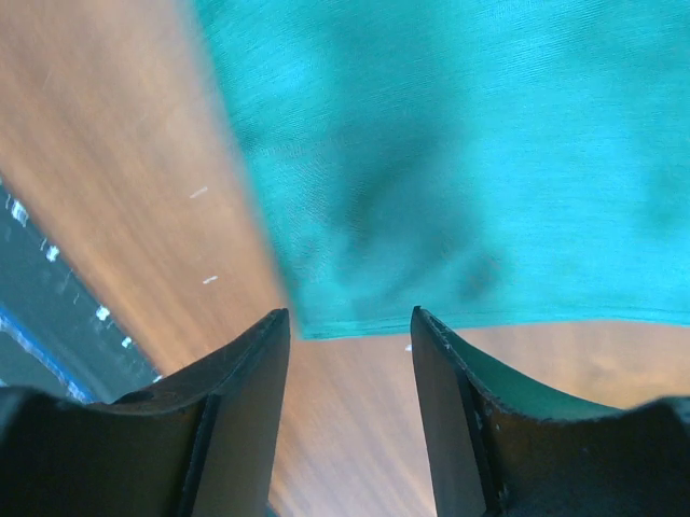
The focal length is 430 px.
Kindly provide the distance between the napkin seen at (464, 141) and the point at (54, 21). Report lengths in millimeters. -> approximately 153 mm
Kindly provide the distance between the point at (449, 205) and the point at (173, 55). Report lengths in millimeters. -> approximately 119 mm
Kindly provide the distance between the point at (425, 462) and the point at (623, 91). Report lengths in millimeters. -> approximately 254 mm
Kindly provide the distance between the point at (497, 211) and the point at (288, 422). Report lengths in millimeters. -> approximately 198 mm
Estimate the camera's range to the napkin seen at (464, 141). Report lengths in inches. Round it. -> approximately 6 in
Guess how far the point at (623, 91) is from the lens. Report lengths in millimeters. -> approximately 142 mm
